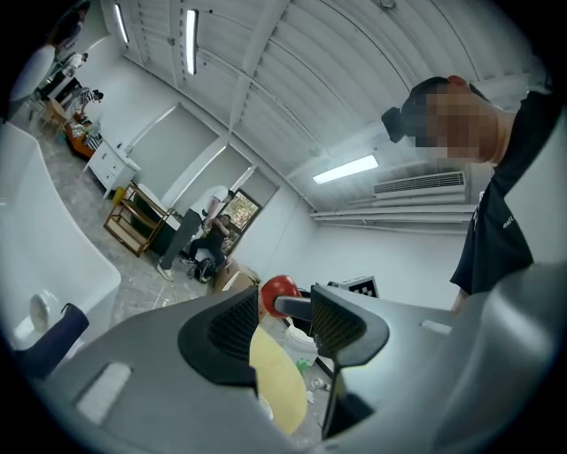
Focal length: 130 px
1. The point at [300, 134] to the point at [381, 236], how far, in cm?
approx 230.3 cm
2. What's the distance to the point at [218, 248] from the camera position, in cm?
Around 242.6 cm.
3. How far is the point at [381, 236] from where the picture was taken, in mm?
Depth: 2164 mm.
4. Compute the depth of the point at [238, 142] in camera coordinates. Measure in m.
Roughly 2.765 m.
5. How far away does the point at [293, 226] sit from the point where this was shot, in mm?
The depth is 3375 mm.
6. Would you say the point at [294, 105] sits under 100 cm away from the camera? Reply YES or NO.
NO.
